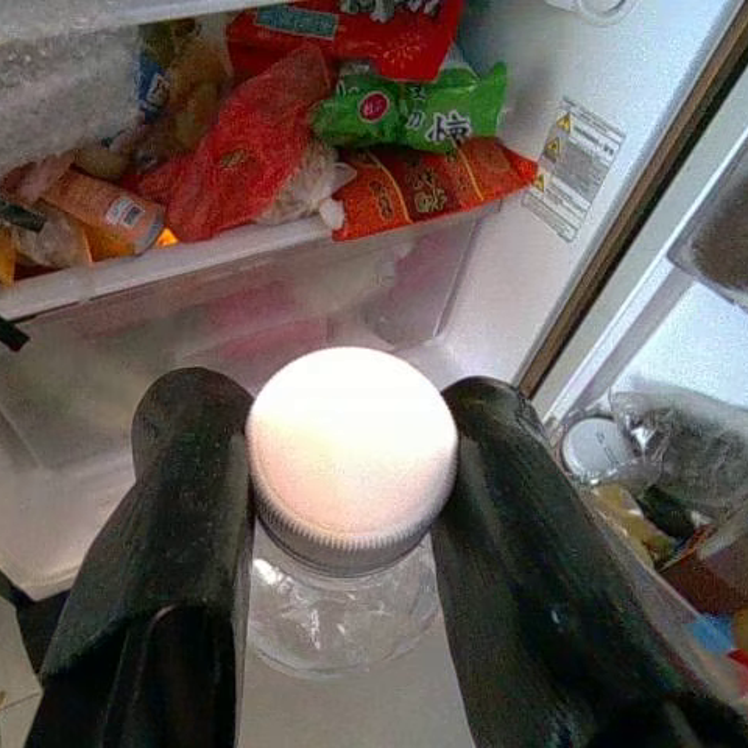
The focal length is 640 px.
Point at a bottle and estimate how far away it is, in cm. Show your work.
Pixel: (345, 516)
Edge pixels: (259, 512), (437, 512)
Size in pixels = 437 − 259 = 178 px
Physical size ≈ 2.2 cm
Distance from the camera = focal length × physical size / size in pixels = 640 × 2.2 / 178 = 7.9 cm
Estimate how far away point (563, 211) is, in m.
0.58
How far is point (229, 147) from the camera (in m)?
0.51
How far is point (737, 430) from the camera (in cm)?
52.3
